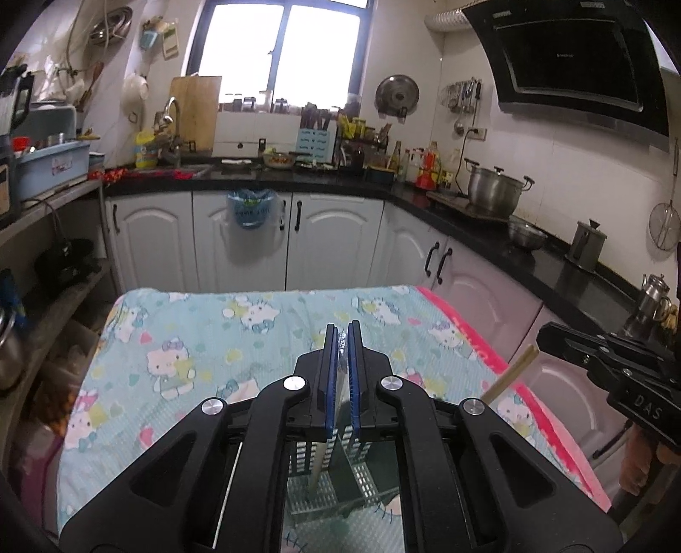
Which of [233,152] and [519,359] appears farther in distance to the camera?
[233,152]

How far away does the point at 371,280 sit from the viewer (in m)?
1.300

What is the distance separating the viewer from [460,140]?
1.315 m

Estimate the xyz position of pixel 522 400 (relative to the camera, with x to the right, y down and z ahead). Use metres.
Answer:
(0.331, 0.235, 0.346)

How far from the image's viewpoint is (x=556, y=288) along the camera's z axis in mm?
420

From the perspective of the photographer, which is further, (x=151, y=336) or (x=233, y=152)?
(x=233, y=152)

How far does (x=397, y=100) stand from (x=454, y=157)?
517 mm

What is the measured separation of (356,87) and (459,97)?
2.161 ft

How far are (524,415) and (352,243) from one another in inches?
38.69

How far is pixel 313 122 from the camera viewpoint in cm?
137.4

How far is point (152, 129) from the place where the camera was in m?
1.025

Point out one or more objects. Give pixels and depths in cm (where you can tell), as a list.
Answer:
- grey slotted utensil basket (366, 477): 23.9 cm
- cartoon-cat cloth (179, 340): 38.9 cm
- pale chopstick (317, 462)

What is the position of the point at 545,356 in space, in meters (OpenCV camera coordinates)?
(0.461, 0.192, 0.434)

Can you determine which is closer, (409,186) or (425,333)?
(425,333)

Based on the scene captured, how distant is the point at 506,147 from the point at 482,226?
2.265ft

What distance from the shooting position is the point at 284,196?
3.282ft

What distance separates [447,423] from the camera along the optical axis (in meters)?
0.065

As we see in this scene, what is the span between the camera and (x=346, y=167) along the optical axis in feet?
4.679
